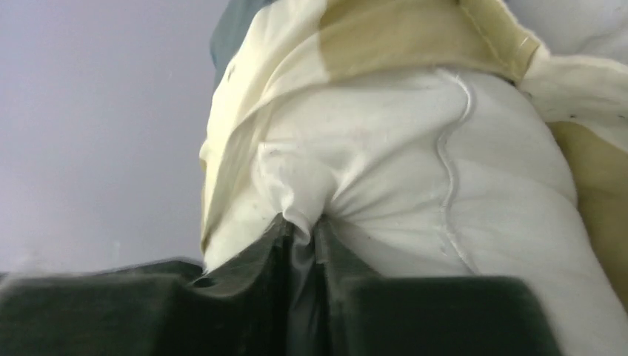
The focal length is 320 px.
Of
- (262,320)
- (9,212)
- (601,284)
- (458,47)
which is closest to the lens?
(262,320)

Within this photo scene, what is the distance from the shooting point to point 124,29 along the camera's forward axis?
63.9 centimetres

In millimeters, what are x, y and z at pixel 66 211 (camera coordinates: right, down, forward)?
(-500, 64, 635)

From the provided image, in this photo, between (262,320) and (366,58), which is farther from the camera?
(366,58)

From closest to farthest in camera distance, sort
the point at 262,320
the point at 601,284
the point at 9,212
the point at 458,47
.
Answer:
the point at 262,320 → the point at 601,284 → the point at 458,47 → the point at 9,212

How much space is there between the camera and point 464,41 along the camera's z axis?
14.4 centimetres

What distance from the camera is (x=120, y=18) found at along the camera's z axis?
2.084 ft

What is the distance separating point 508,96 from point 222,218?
14.5cm

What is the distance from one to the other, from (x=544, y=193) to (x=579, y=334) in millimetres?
49

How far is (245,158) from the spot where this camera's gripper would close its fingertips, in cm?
4.0

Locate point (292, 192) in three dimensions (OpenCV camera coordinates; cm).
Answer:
(-0.9, 0.5, 12.7)

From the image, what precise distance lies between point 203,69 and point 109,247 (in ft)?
1.40

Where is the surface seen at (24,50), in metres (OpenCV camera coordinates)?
(-0.541, -0.239, 0.590)

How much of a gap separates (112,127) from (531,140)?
0.73m

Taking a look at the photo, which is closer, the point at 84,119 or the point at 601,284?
the point at 601,284

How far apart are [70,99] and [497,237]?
765 millimetres

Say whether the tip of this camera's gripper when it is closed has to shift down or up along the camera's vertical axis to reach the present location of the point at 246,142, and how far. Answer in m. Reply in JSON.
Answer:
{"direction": "up", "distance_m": 0.036}

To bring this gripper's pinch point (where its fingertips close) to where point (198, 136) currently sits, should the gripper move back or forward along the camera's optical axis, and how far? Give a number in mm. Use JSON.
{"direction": "forward", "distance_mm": 556}

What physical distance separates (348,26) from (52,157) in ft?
2.34

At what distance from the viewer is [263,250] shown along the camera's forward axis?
9.8cm

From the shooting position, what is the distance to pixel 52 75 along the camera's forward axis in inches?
23.91

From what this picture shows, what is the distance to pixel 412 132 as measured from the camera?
0.12 meters

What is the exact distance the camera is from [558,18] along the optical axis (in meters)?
0.19

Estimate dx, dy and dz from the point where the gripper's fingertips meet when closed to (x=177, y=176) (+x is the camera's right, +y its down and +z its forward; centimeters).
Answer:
(-29.7, -2.5, 54.9)

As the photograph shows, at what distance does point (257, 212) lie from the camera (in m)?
0.15

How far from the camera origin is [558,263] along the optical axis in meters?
0.11
